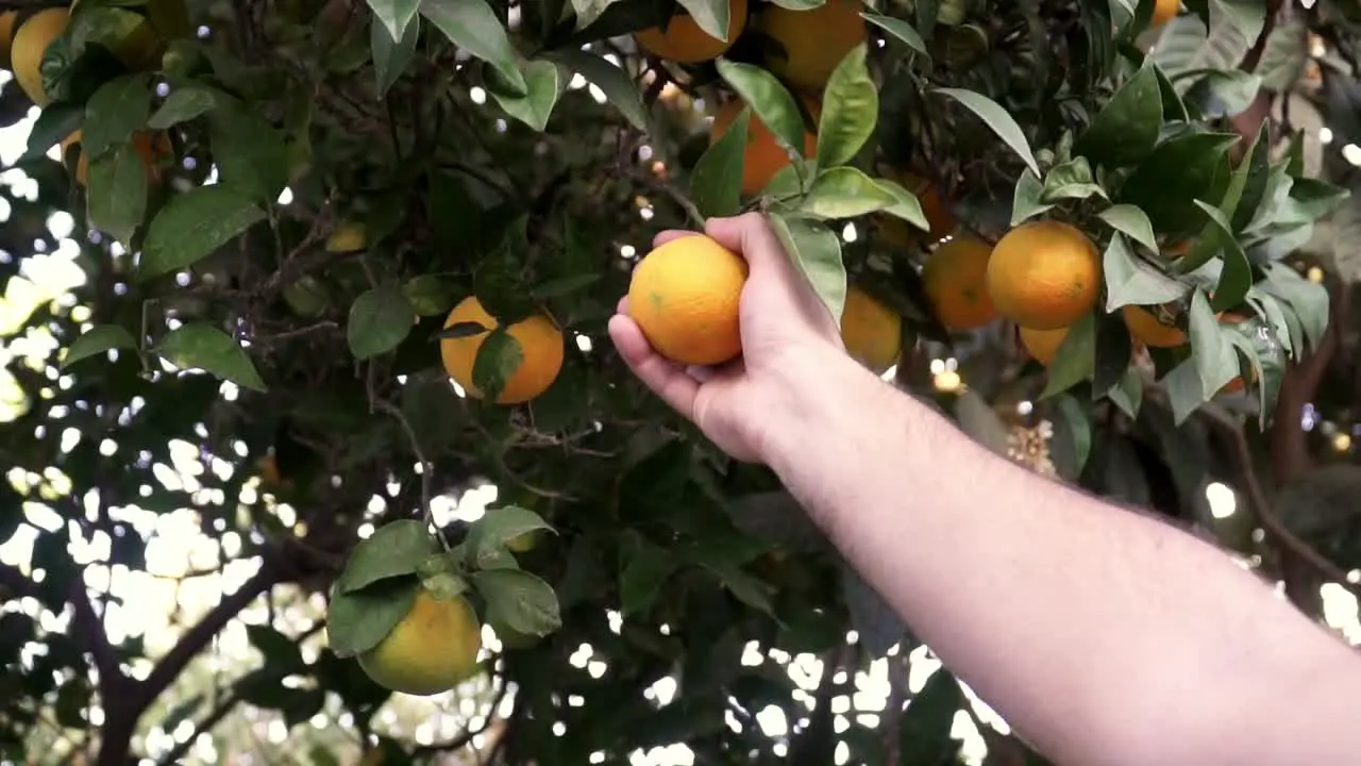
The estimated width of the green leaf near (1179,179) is 5 cm.
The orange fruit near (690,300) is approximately 7 cm in width.
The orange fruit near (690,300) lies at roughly 107 cm from the camera.
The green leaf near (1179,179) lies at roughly 106 cm from the camera.
